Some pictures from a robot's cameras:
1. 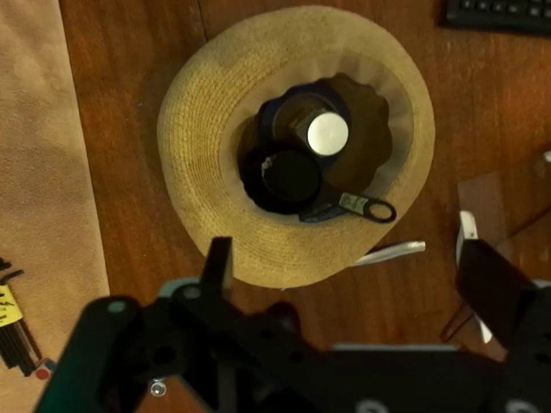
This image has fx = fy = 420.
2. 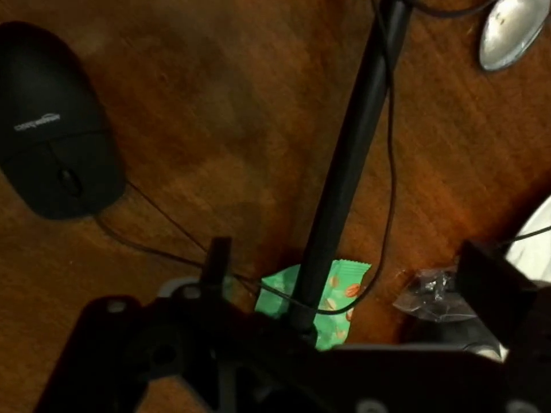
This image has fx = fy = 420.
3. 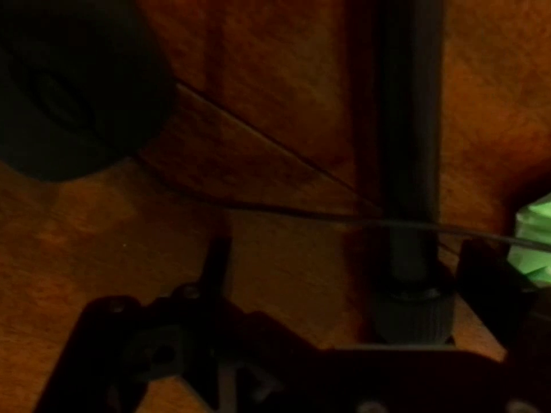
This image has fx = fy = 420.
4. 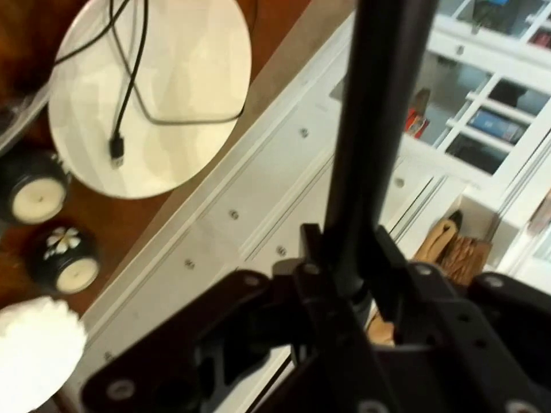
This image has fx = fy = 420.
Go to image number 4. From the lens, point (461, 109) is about 182.8 cm away.
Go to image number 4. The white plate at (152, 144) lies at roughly 45.0 cm from the camera.
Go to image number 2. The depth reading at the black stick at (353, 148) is 25.1 cm.
